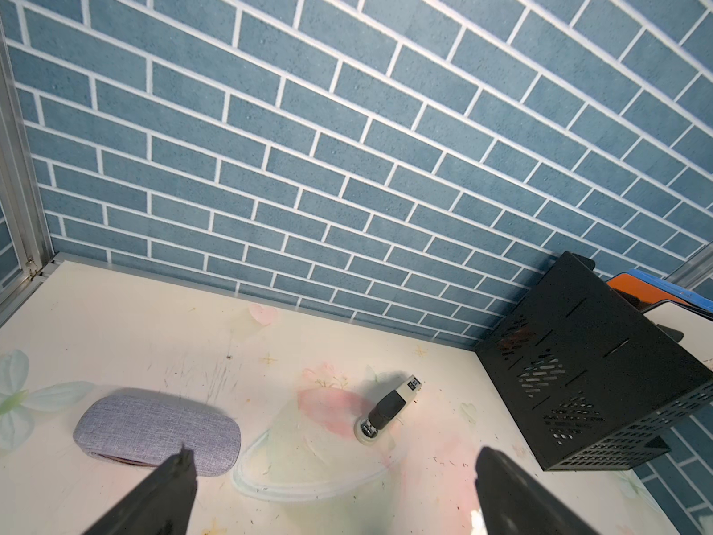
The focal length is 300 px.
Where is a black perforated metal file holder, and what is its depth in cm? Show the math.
Pixel: (588, 371)
Edge pixels: (530, 448), (648, 319)
Apparent size = √((648 − 530)² + (448 − 319)²) = 175 px
Physical size ≈ 27.3 cm
Distance = focal length × physical size ÷ apparent size = 300 × 27.3 ÷ 175 = 46.8 cm
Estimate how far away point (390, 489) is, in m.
0.401
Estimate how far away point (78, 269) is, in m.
0.456
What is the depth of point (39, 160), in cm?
41.0
